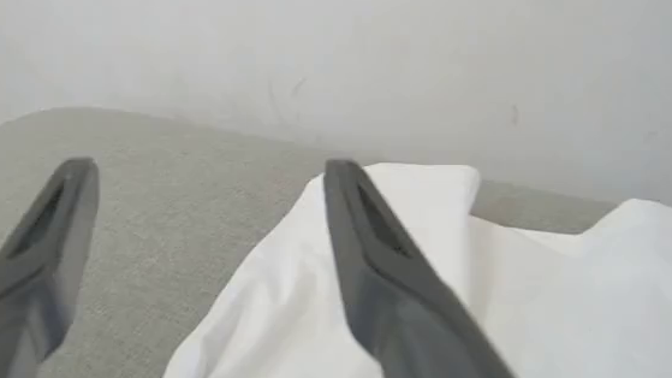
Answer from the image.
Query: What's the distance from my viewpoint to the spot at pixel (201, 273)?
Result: Maybe 36.9 cm.
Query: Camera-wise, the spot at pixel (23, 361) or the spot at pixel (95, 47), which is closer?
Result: It looks like the spot at pixel (23, 361) is nearer.
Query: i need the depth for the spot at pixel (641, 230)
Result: Looks like 36.0 cm.
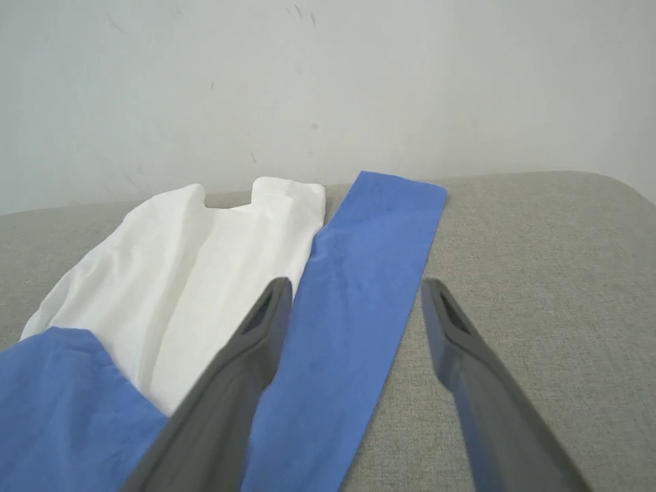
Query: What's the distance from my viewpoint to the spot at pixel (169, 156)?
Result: Maybe 67.5 cm.
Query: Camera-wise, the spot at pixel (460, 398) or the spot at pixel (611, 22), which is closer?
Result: It looks like the spot at pixel (460, 398) is nearer.
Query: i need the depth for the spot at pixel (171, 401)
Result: Looks like 23.5 cm.
